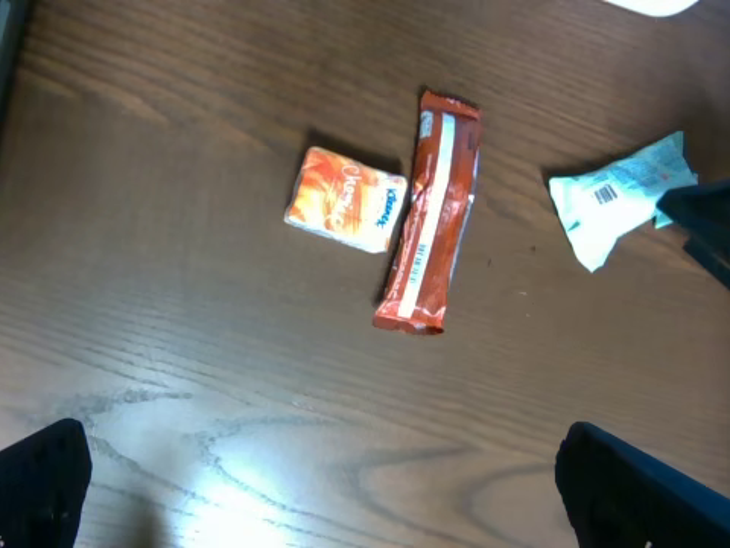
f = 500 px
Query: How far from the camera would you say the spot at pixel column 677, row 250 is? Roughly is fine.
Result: Depth: 43 cm.
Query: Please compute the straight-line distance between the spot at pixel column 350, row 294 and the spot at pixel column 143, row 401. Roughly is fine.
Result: Close to 17 cm.
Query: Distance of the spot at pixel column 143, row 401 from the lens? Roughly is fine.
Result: Its depth is about 34 cm.
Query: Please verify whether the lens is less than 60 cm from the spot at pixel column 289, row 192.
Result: yep
